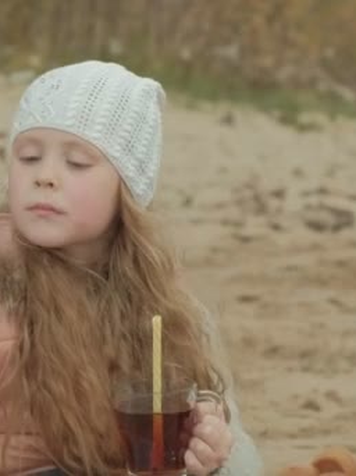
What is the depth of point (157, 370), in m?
3.04
